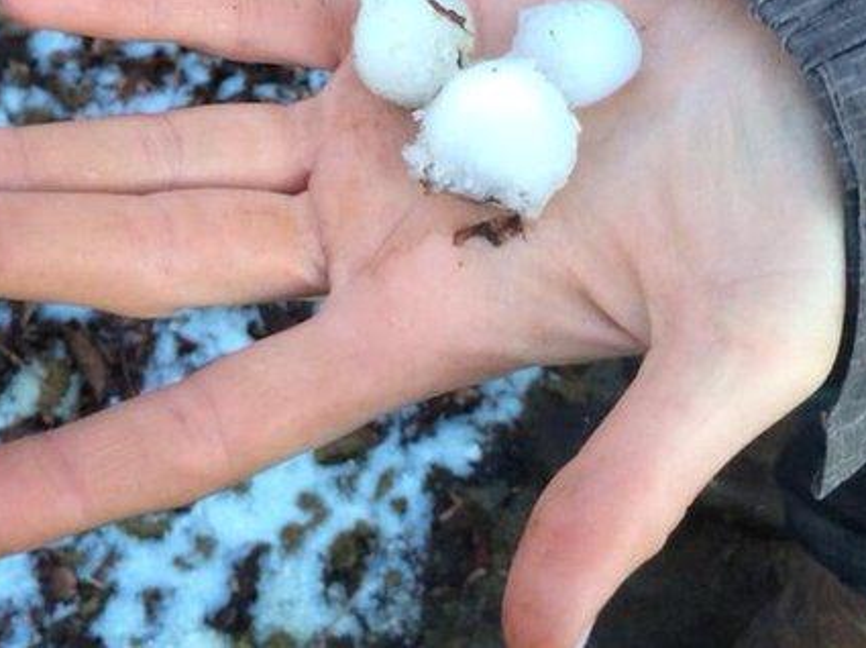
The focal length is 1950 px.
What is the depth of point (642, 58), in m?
0.372
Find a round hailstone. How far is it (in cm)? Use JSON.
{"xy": [496, 137], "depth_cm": 35.3}
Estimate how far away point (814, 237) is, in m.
0.326
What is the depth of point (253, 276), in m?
0.357
